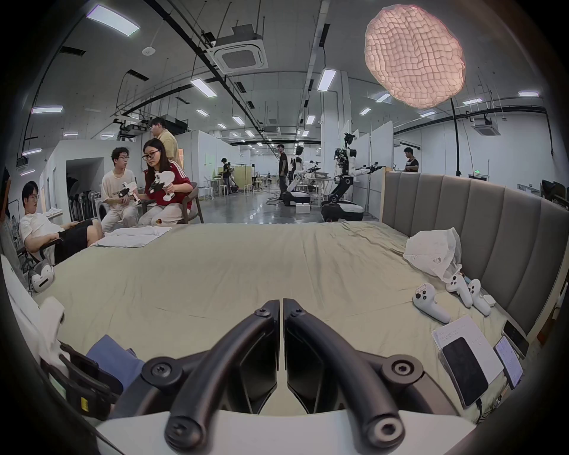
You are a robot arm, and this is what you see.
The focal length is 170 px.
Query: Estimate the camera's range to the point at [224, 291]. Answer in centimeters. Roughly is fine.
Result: ~42 cm.
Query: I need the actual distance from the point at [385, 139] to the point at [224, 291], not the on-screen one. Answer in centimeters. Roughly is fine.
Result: ~310 cm.
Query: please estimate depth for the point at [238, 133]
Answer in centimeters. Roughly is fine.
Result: ~683 cm.
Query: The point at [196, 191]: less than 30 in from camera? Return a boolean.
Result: False
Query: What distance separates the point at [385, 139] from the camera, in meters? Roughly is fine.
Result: ~2.26 m.
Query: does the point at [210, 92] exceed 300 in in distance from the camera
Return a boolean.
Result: False
